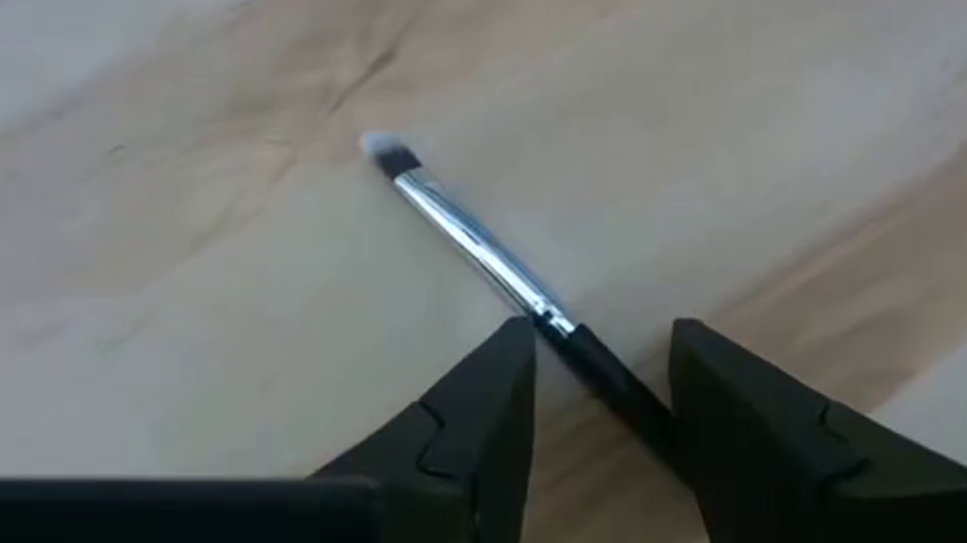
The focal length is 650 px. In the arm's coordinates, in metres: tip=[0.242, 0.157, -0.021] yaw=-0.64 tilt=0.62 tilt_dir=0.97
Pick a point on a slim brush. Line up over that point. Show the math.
Slim brush: pixel (484, 254)
Going straight down, the gripper lands at: (607, 352)
Gap right in the image: about -0.020 m
Gap up in the image: about 0.014 m
Image right, in the arm's axes = (cos(yaw), sin(yaw)) = (cos(-0.64), sin(-0.64)) = (0.802, -0.597)
Image up, in the arm's axes = (-sin(yaw), cos(yaw)) = (0.597, 0.802)
Move = gap right * image right + gap up * image up = -0.020 * (0.802, -0.597) + 0.014 * (0.597, 0.802) = (-0.008, 0.023) m
Target = tip + move = (0.242, 0.157) + (-0.008, 0.023) = (0.234, 0.180) m
Distance to move = sqrt((-0.008)^2 + 0.023^2) = 0.024 m
Lined up before moving (within 0.02 m)? 0.024 >= 0.02, so no
